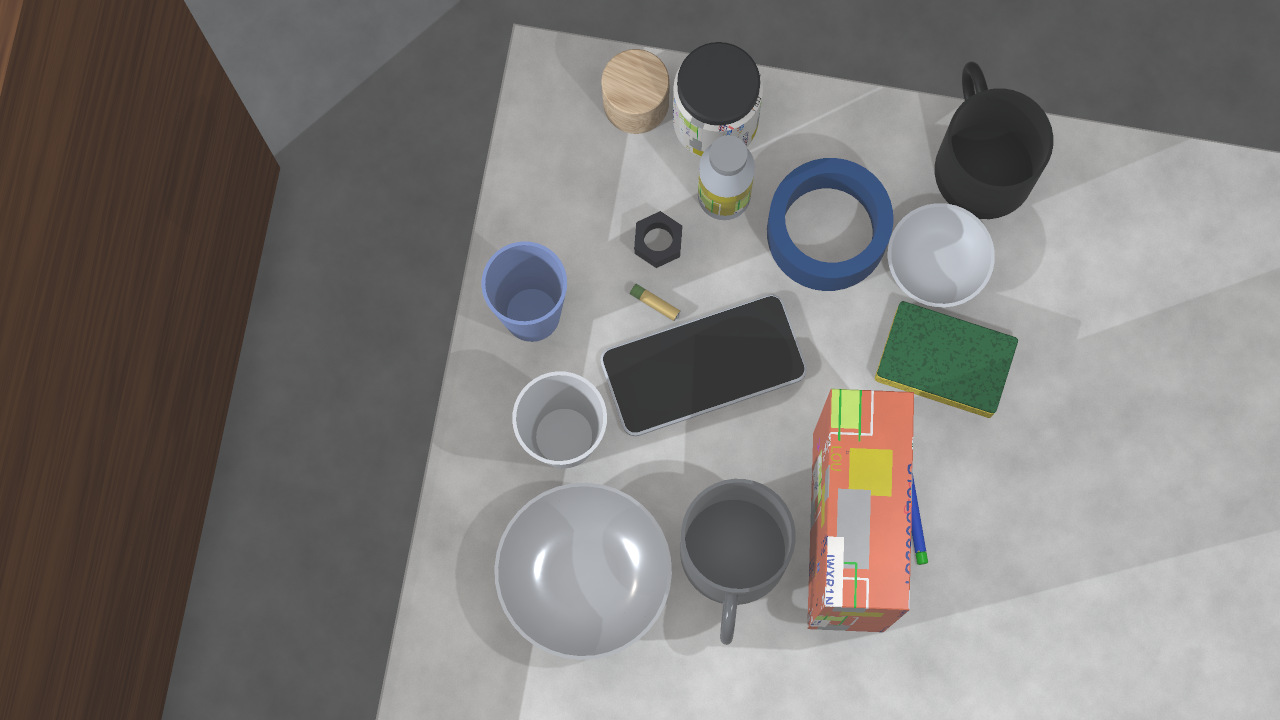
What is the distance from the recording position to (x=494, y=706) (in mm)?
1882

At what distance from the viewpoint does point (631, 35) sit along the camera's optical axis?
8.862ft

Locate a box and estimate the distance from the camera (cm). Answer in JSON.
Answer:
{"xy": [861, 511], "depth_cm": 170.7}

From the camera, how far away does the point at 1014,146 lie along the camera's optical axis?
196.6cm

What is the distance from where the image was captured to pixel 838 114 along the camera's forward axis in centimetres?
197.7

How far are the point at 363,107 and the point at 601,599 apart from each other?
97.3 cm

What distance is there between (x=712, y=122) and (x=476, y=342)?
27.2cm

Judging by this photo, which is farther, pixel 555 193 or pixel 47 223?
pixel 555 193

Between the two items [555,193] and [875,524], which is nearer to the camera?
[875,524]

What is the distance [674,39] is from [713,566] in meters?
0.97

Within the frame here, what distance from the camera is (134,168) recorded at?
6.766 feet

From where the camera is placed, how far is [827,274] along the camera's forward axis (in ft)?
6.24

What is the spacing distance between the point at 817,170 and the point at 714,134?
3.69 inches

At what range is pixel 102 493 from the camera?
2144 mm

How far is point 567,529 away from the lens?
1904 millimetres

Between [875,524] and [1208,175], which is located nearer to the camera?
[875,524]

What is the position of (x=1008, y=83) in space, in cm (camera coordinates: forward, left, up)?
(268.6, -42.5, 31.9)

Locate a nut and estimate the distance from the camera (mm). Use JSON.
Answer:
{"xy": [658, 223], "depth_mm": 1943}

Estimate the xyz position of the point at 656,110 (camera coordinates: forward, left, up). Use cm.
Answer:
(192.9, -1.4, 20.7)
